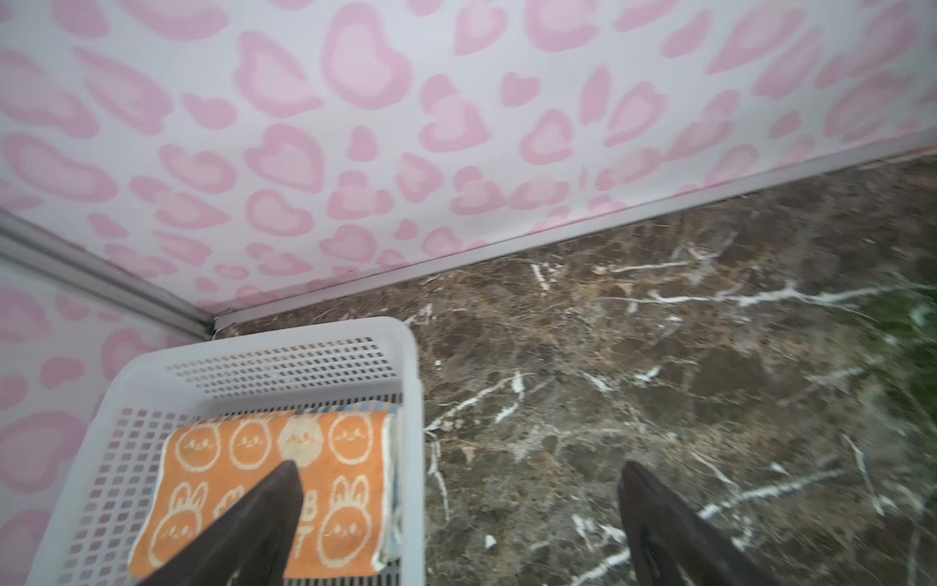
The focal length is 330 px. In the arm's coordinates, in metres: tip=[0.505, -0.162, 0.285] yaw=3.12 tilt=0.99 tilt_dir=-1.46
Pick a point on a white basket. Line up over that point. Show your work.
White basket: pixel (413, 386)
Spot straight below the gripper: (508, 488)
Gap right in the image ~ -0.070 m
Gap up in the image ~ 0.073 m
Image right, in the arm's axes = (cos(yaw), sin(yaw)) = (cos(3.12), sin(3.12)) = (-1.000, 0.022)
Image up, in the arm's axes = (-sin(yaw), cos(yaw)) = (-0.022, -1.000)
Move = gap right * image right + gap up * image up = -0.070 * (-1.000, 0.022) + 0.073 * (-0.022, -1.000) = (0.068, -0.075) m
New position = tip + move = (0.505, -0.162) + (0.068, -0.075) = (0.573, -0.237) m
Length of the move = sqrt(0.068**2 + (-0.075)**2) = 0.101 m
Already lined up (within 0.02 m)? 0.101 >= 0.02, so no
